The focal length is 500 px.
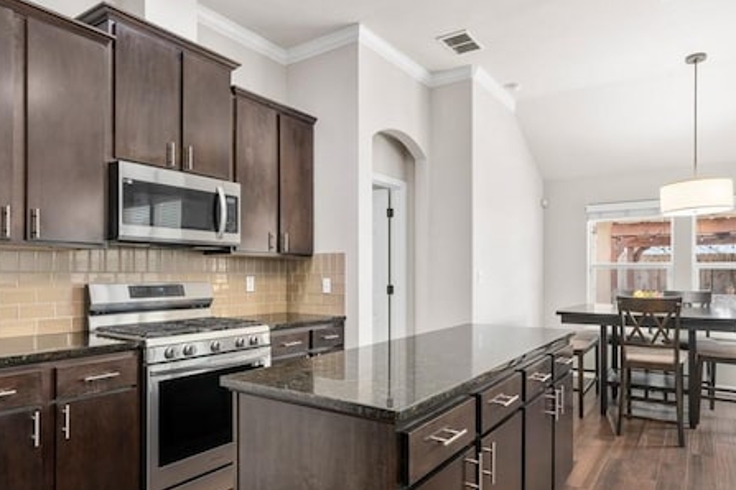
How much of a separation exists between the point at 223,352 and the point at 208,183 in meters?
1.08

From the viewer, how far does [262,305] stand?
161 inches

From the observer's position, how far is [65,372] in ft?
7.40

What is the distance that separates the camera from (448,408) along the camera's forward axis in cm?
149

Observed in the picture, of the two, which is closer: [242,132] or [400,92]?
[242,132]

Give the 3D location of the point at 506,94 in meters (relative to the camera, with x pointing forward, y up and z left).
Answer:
(5.24, 1.54, -1.44)

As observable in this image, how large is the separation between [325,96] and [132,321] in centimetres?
226

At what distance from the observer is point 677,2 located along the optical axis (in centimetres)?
340

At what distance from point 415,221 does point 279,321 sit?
6.27ft

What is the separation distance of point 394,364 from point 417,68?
3.45 m

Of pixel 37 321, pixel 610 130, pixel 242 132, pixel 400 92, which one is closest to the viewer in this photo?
pixel 37 321

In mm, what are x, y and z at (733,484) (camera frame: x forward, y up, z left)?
(2765, -1429, -2185)

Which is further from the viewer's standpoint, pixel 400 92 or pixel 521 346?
pixel 400 92

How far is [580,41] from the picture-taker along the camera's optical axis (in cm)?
404

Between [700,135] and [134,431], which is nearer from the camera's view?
[134,431]

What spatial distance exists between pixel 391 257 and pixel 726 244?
12.2 ft

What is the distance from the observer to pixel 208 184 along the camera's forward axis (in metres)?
3.23

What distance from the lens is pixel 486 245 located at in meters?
4.73

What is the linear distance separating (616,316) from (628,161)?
2.38 m

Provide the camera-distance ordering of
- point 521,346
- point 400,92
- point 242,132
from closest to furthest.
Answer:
point 521,346 < point 242,132 < point 400,92

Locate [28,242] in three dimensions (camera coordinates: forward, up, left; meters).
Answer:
(2.44, 0.00, 1.56)

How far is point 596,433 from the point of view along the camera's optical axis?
377 centimetres

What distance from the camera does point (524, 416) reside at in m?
2.01
